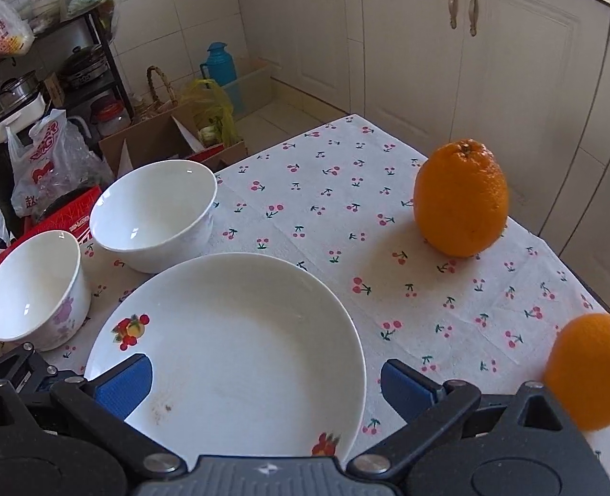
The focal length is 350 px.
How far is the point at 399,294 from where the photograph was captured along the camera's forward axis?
265 mm

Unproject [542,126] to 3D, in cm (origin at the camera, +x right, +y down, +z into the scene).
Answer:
(59.2, -30.8, 69.9)

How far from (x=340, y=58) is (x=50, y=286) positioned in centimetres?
124.9

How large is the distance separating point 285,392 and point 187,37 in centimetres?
176.5

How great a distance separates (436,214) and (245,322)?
0.537 ft

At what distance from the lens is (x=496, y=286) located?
262 mm

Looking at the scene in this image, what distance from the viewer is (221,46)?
4.684ft

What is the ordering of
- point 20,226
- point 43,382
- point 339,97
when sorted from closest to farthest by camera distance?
point 43,382
point 20,226
point 339,97

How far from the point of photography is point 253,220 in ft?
1.058

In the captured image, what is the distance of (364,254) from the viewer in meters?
0.292

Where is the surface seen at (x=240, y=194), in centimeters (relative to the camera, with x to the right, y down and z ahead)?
(-6.3, -5.4, 34.9)

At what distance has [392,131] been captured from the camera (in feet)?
3.945

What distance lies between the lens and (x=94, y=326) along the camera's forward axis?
0.258 metres

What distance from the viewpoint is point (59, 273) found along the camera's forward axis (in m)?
0.268

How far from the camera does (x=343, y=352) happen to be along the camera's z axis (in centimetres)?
20.4

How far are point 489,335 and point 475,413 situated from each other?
18.4cm

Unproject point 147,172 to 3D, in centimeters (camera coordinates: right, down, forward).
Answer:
(-14.4, -7.3, 30.4)

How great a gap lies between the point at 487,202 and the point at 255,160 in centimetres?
24.9

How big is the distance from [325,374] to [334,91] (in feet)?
4.396

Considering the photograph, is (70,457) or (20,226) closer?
(70,457)

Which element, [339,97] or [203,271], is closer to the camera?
[203,271]

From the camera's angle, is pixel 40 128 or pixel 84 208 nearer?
pixel 84 208

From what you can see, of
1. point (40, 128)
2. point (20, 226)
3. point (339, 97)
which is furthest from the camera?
point (339, 97)
